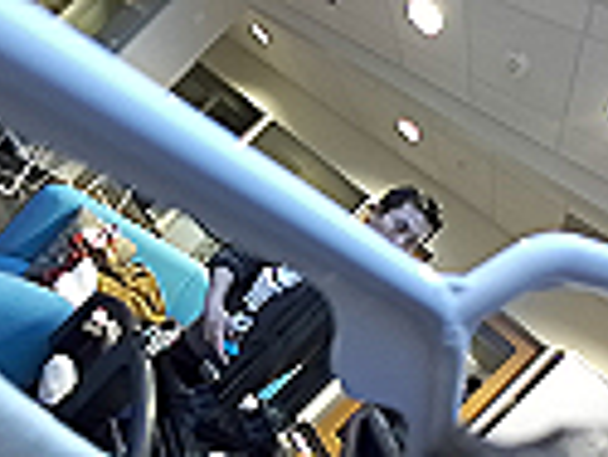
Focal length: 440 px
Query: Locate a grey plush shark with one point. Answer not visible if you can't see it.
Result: not visible
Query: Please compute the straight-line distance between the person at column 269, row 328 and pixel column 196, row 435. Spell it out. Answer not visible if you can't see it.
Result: three hundred sixteen millimetres
